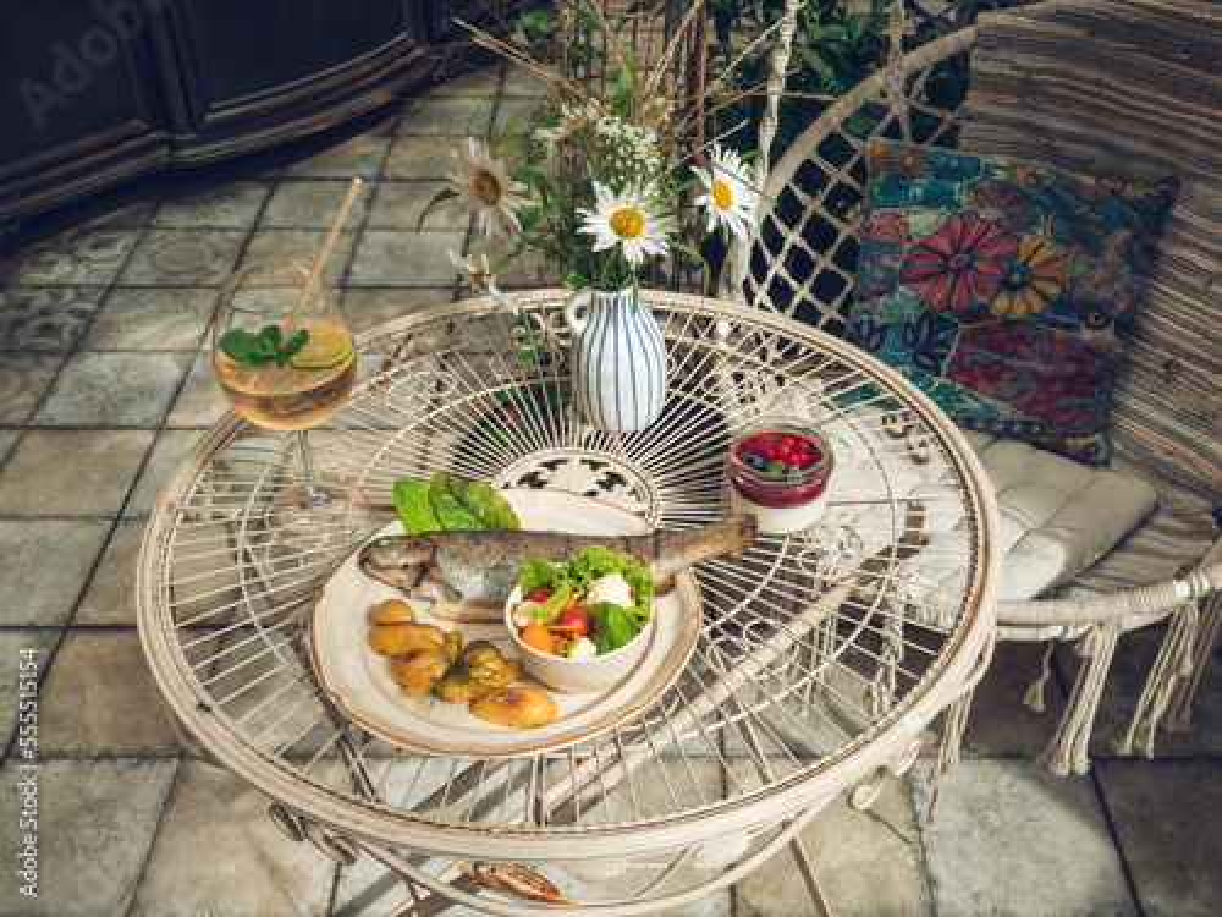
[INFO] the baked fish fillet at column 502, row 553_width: 0.06 meters
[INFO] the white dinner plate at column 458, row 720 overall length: 0.28 meters
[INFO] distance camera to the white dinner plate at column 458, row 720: 1.27 meters
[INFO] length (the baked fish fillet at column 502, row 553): 0.29 meters
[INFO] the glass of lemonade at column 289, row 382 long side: 0.23 meters
